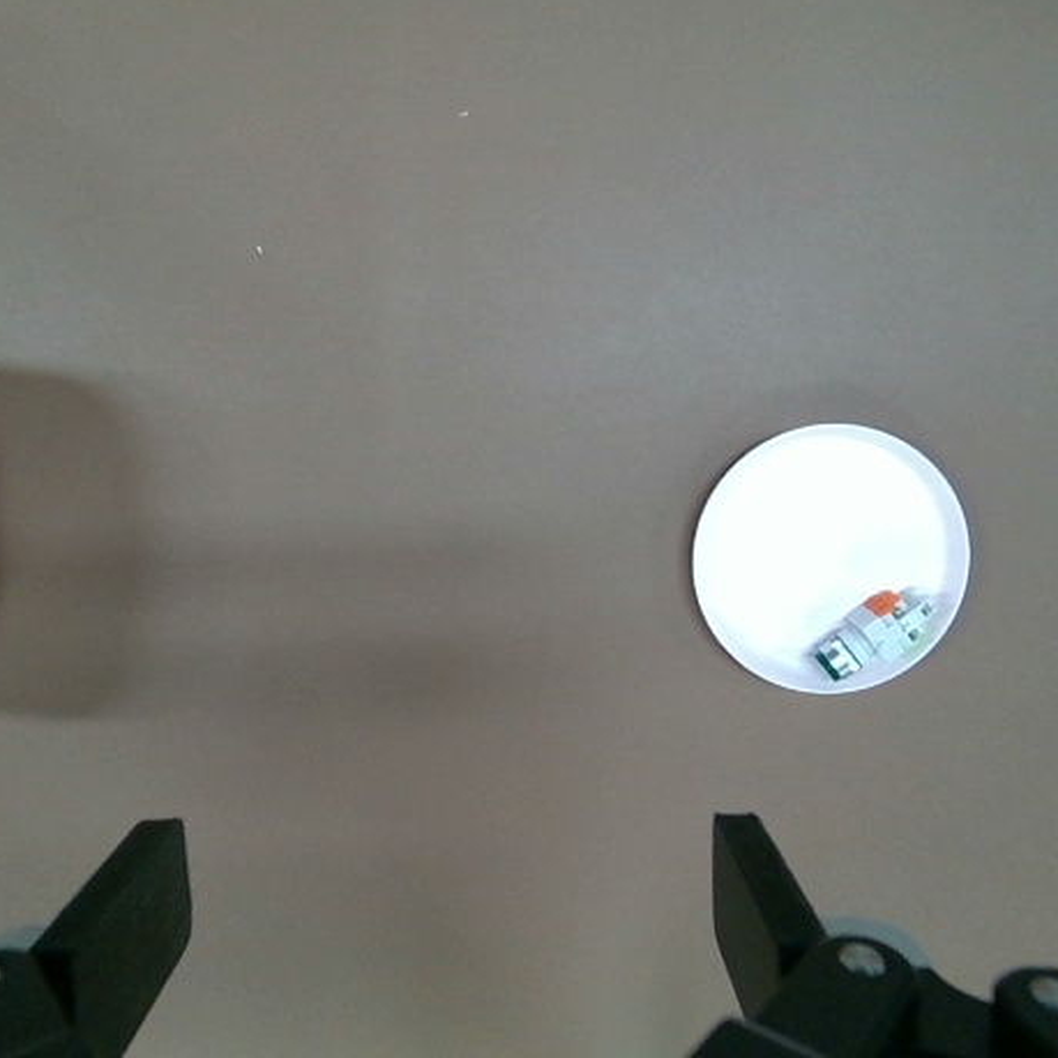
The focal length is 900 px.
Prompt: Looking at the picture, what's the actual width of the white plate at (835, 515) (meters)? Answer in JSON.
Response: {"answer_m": 0.183}

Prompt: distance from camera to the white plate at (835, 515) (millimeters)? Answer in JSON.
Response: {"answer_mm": 608}

